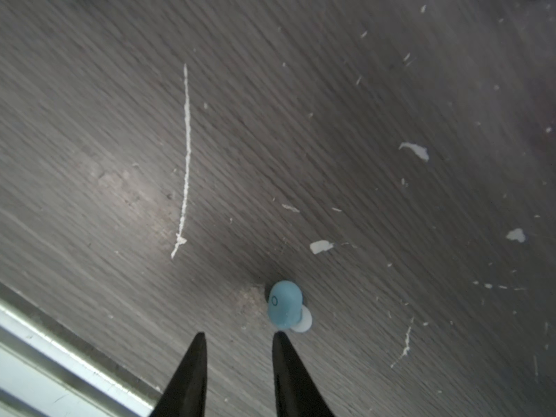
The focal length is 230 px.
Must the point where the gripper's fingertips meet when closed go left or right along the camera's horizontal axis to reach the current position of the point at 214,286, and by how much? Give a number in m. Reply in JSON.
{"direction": "left", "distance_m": 0.019}

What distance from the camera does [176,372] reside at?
0.074 meters

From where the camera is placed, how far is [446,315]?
0.145 meters

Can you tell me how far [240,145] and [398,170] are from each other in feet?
0.248

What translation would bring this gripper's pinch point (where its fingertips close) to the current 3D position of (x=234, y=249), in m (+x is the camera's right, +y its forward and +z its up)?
(-0.008, 0.017, 0.033)

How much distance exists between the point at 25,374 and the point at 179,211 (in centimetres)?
11.3

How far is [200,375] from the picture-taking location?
8.4 cm

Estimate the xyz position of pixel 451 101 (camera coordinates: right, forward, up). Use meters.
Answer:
(0.077, 0.118, 0.045)

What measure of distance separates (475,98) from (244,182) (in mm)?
111

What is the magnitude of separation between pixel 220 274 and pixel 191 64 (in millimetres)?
87

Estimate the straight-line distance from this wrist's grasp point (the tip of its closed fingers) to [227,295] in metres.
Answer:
0.027

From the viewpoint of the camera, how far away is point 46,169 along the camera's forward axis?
0.281 feet

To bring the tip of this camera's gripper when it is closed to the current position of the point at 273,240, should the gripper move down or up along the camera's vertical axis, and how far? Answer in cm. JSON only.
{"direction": "up", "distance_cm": 3.7}

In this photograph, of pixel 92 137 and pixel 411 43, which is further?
pixel 411 43

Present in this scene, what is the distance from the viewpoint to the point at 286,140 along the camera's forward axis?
10.5 centimetres

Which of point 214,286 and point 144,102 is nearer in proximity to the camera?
point 144,102

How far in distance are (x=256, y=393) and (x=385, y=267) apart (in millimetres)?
97

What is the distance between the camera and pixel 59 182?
0.088 metres

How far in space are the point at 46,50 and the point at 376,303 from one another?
18.4 cm

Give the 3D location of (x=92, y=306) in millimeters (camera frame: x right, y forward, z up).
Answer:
(-90, 101, -45)

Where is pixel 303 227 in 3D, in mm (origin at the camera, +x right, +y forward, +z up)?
(11, 116, -8)

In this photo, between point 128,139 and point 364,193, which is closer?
point 128,139

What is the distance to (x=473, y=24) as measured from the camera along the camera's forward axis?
112 millimetres

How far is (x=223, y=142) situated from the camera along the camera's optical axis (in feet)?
0.326

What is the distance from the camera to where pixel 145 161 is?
3.69 inches
